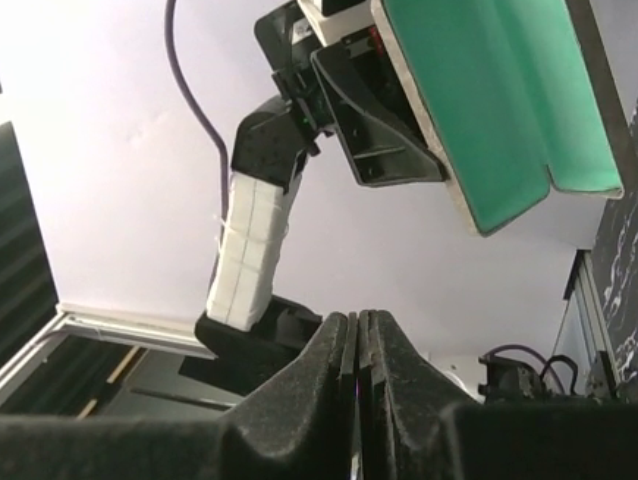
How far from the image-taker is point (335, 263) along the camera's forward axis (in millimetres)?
971

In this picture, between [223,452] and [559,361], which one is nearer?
[223,452]

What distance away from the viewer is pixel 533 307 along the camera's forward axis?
91.2 cm

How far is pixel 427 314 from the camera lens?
0.975m

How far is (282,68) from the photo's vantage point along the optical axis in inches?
19.07

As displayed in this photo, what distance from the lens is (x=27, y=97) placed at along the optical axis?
967 millimetres

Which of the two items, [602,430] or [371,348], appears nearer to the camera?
[602,430]

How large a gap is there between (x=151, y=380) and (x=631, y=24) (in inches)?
139.56

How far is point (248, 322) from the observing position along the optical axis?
60.9cm

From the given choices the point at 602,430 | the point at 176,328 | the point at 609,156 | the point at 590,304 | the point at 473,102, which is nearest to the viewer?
the point at 602,430

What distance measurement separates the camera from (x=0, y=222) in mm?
2860

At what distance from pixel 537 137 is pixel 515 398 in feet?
1.114

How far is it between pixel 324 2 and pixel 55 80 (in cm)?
68.2

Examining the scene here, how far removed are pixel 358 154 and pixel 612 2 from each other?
469 millimetres

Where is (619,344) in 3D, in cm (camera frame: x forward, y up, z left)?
(61.4, -11.7, -33.6)

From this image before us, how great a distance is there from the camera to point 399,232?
2.963 feet

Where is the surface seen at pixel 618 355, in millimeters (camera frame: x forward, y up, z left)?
(614, -130, -335)

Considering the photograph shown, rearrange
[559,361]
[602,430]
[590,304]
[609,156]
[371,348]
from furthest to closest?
[559,361] → [590,304] → [609,156] → [371,348] → [602,430]

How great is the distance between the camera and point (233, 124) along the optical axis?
0.883 metres

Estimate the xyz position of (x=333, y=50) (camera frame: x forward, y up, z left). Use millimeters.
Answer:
(383, 125, -10)

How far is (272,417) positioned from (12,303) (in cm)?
330.4

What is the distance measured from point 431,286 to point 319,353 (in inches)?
33.61

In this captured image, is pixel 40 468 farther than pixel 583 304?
No
